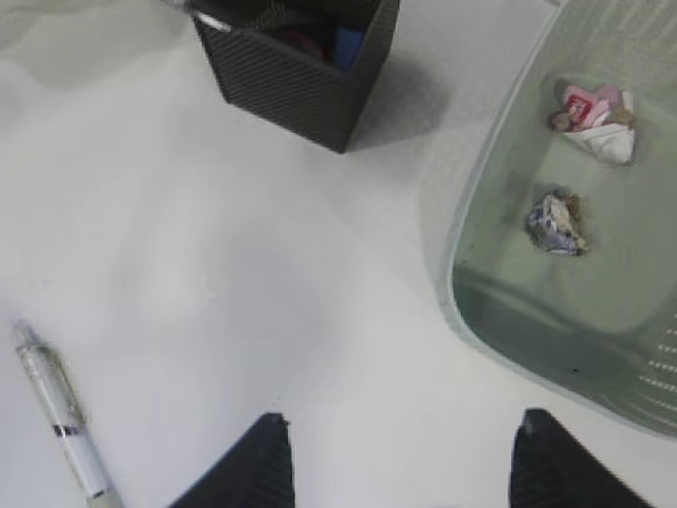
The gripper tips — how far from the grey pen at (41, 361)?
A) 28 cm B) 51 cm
A
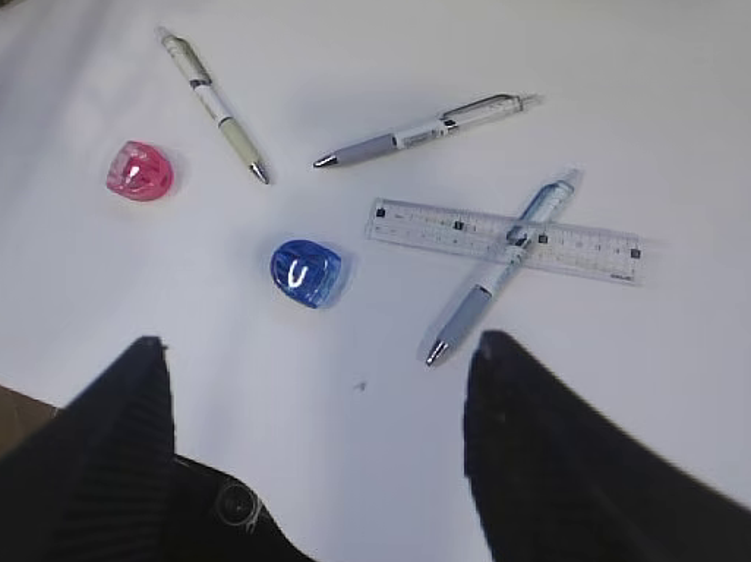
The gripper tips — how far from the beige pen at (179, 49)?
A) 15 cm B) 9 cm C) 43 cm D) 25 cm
C
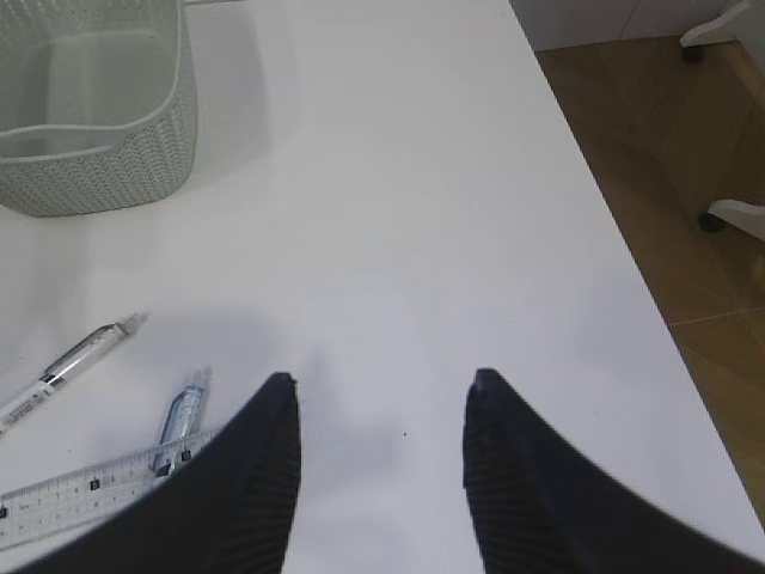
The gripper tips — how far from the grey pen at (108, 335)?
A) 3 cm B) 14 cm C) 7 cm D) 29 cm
D
